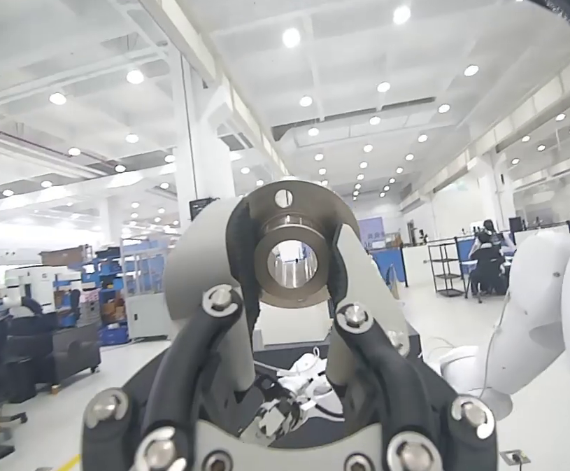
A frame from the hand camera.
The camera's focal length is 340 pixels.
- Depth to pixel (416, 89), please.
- The depth is 6656mm.
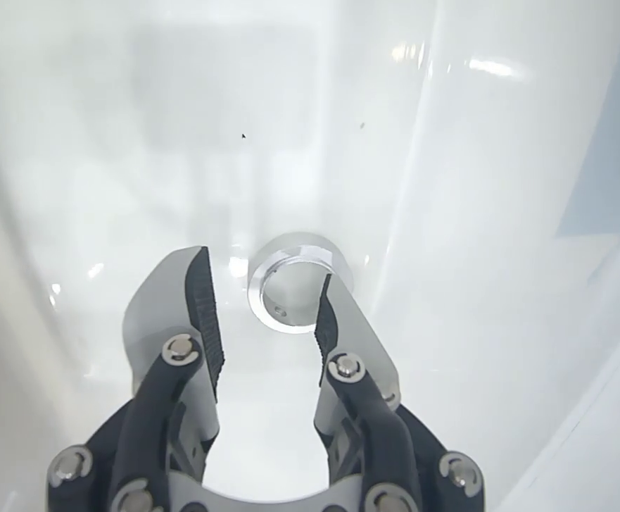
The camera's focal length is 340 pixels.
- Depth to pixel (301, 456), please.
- The depth is 241mm.
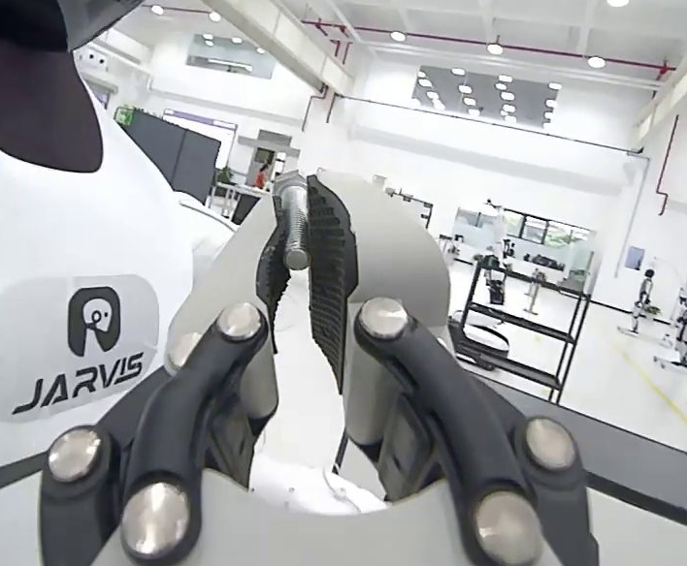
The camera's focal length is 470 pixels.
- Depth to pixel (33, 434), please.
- The depth is 212mm.
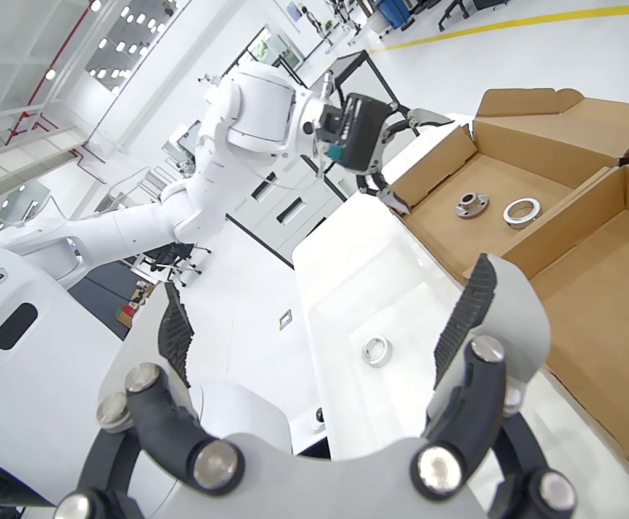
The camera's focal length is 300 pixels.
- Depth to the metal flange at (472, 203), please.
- The depth is 489mm.
